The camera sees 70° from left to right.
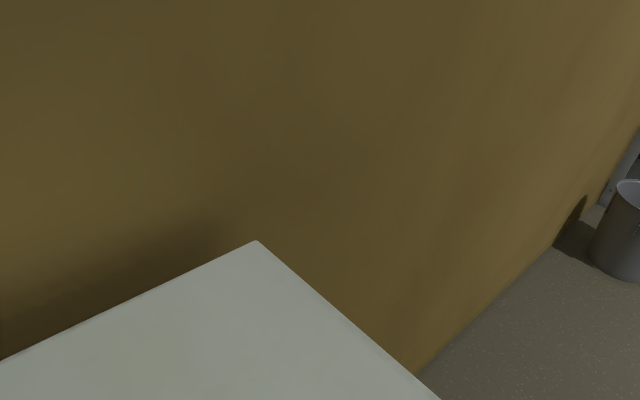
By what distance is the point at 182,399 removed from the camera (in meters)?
0.225

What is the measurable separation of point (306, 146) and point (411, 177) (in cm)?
21.1

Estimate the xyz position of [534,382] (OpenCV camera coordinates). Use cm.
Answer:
(53.8, 45.8, 113.8)

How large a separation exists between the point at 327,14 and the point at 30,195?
222mm

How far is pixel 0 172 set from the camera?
0.224m

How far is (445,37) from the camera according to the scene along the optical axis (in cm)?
44.9

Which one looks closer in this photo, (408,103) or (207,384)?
(207,384)

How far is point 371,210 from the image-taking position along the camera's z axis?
520 mm

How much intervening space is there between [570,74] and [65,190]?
0.823m

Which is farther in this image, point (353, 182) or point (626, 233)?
point (626, 233)

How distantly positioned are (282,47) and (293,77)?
2.7 cm

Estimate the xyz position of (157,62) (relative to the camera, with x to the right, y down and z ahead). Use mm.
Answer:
(-91, -77, 253)

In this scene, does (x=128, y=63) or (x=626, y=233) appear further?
(x=626, y=233)

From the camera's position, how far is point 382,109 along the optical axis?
434mm

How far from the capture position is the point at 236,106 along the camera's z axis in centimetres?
30.7

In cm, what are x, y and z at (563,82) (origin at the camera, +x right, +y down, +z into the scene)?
(42.4, -20.5, 78.9)

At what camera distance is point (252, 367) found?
9.63 inches

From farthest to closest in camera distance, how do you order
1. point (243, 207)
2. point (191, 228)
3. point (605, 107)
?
1. point (605, 107)
2. point (243, 207)
3. point (191, 228)

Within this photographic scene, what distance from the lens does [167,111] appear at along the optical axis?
272 mm

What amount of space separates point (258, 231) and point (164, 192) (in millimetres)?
109

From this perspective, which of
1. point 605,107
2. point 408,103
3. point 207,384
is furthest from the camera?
point 605,107

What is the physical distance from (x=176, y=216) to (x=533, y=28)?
0.519 meters

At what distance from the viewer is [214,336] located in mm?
258
